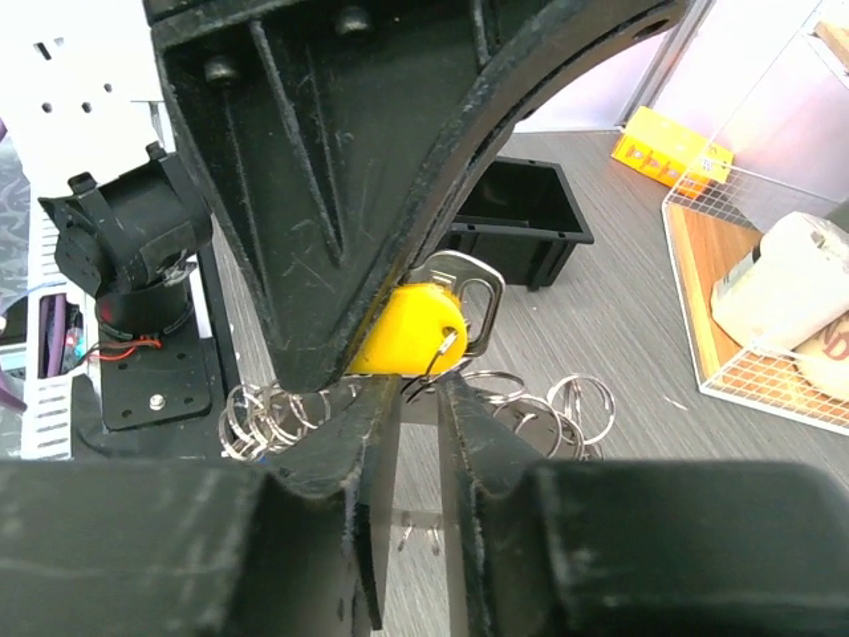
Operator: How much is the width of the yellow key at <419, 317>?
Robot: 2.2 cm
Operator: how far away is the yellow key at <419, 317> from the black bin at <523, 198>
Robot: 48.6 cm
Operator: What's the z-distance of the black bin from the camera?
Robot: 57.5 cm
